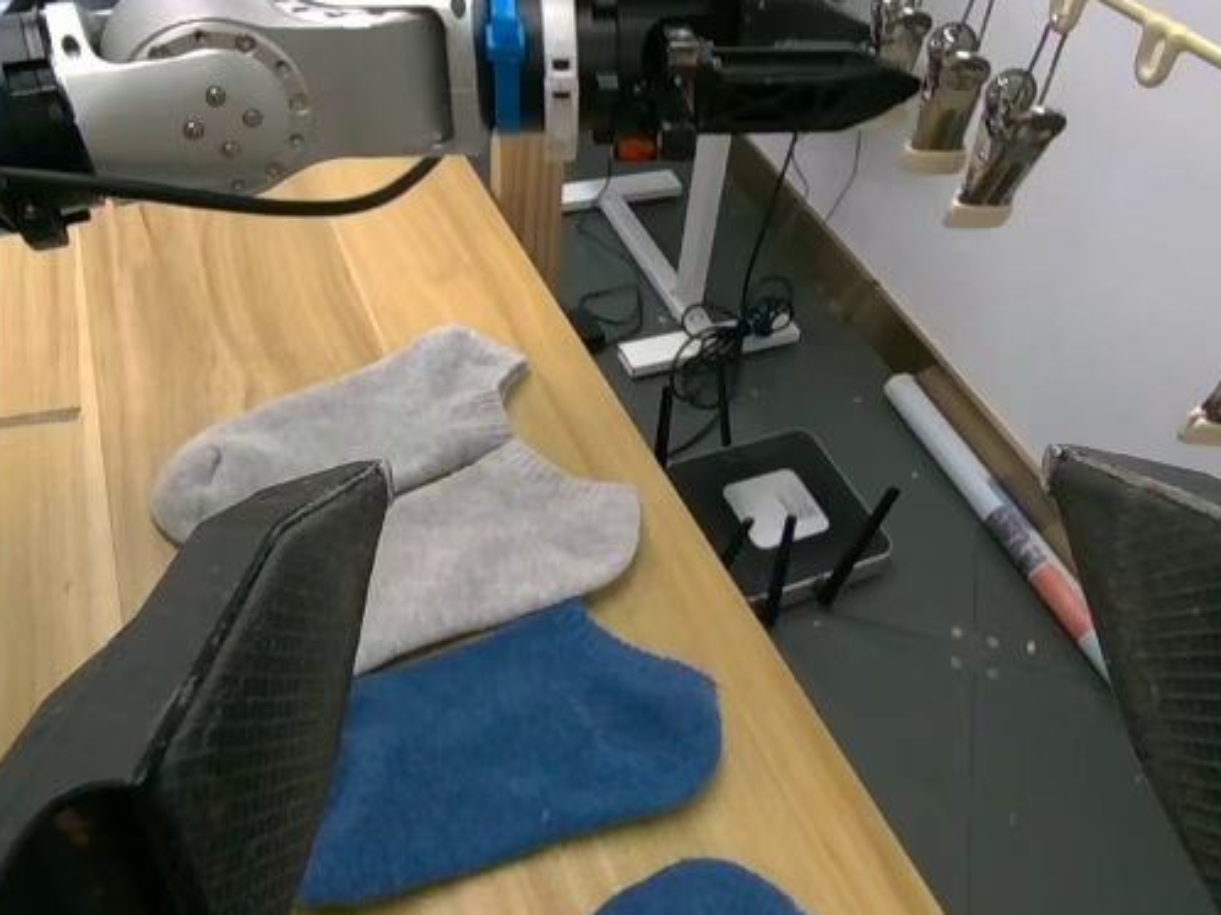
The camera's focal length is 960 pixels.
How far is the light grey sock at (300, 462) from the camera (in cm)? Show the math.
Actual size ~ 18.3 cm
Edge pixels: (161, 524), (522, 366)
Size in the image = sqrt((522 - 161)**2 + (524 - 366)**2) = 394 px
Depth = focal length * actual size / size in the image = 960 * 18.3 / 394 = 44.6 cm
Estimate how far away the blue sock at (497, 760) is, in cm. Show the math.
Actual size ~ 7.9 cm
Edge pixels: (461, 647), (527, 852)
Size in the image = sqrt((527 - 461)**2 + (852 - 647)**2) = 215 px
Depth = focal length * actual size / size in the image = 960 * 7.9 / 215 = 35.3 cm
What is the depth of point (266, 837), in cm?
7.1
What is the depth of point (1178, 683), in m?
0.081
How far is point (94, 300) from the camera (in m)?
0.522
